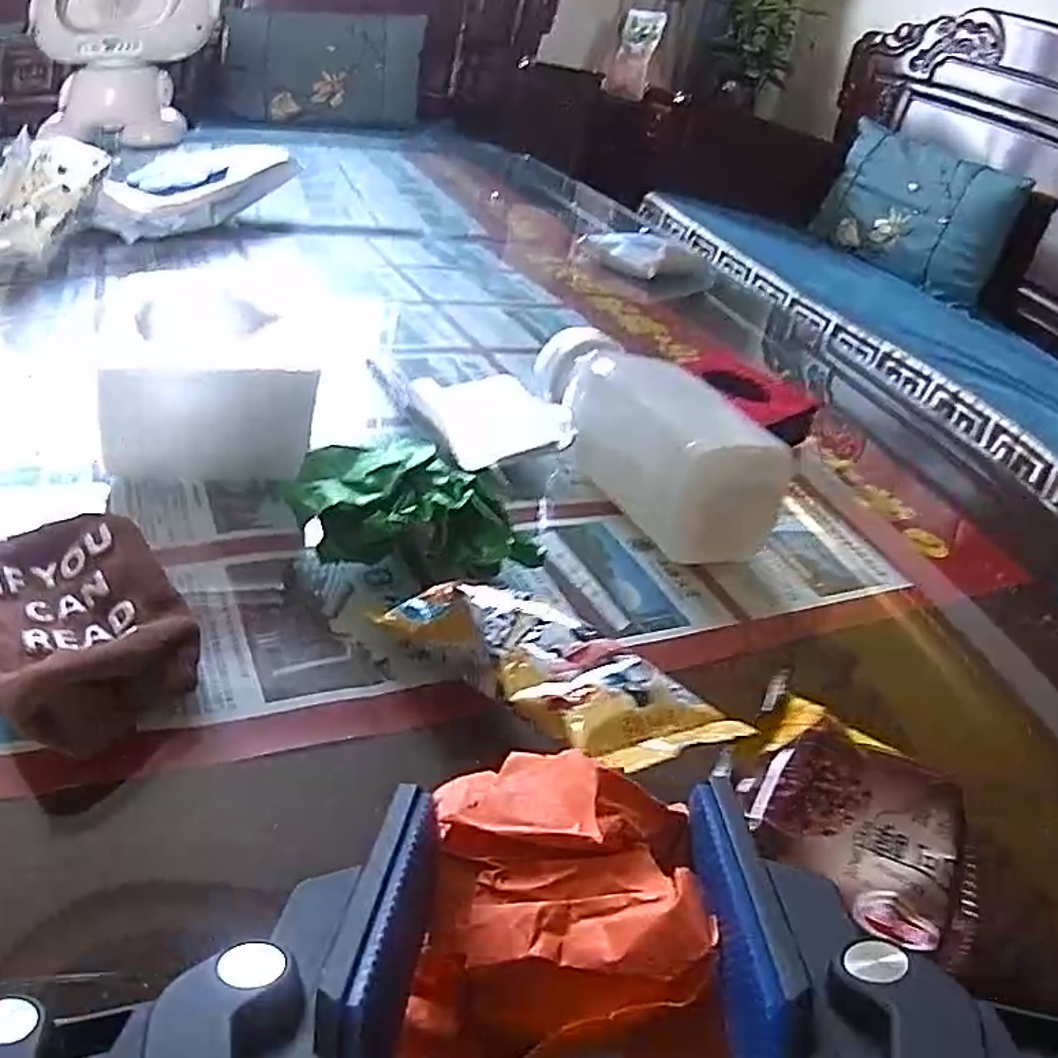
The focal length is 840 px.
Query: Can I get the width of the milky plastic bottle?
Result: ~2.4 in
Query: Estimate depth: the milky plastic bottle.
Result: ~12.1 in
